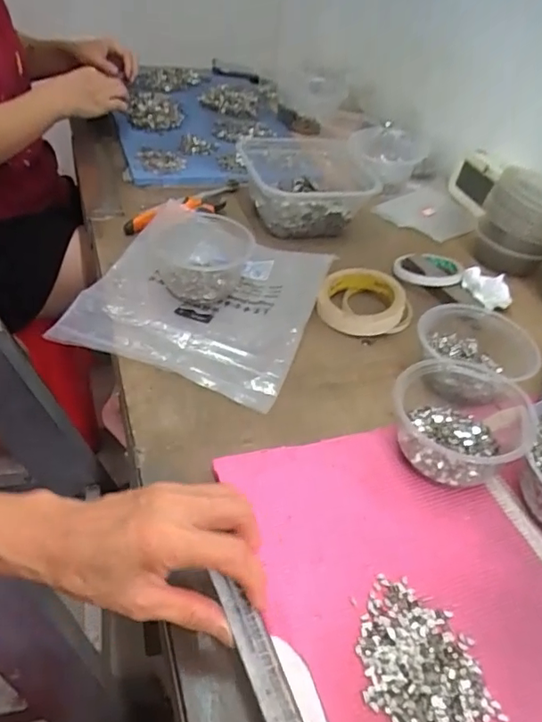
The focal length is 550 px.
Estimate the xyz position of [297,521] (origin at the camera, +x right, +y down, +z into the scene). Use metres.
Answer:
(0.020, 0.122, 0.416)

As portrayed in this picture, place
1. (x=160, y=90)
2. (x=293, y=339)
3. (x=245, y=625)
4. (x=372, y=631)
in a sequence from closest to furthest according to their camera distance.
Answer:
(x=245, y=625)
(x=372, y=631)
(x=293, y=339)
(x=160, y=90)

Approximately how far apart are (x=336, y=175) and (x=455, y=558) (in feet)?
2.05

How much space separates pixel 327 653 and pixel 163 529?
143mm

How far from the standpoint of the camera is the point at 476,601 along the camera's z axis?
387mm

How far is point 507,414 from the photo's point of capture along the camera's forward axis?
1.708ft

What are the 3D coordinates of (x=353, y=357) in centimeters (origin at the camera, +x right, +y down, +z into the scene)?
(8.9, -0.3, 58.9)

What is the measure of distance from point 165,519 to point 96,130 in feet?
2.55

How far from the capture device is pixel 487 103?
1.02 m

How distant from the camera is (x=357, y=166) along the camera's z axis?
0.84m

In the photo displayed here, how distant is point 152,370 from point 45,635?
15.29 inches

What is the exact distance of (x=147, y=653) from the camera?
0.97m

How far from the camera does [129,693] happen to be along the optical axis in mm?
854

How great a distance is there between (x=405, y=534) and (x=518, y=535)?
0.303ft

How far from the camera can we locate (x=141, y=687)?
884 mm

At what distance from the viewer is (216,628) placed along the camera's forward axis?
12.71 inches

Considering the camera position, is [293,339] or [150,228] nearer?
[293,339]

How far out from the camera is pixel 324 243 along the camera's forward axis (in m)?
0.75

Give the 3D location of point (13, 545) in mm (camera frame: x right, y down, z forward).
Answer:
(-148, 107, 315)

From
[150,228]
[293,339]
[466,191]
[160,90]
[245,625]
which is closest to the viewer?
[245,625]

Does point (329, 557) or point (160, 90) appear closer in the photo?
point (329, 557)

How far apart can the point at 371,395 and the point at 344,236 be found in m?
0.30

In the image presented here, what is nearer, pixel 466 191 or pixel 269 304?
pixel 269 304
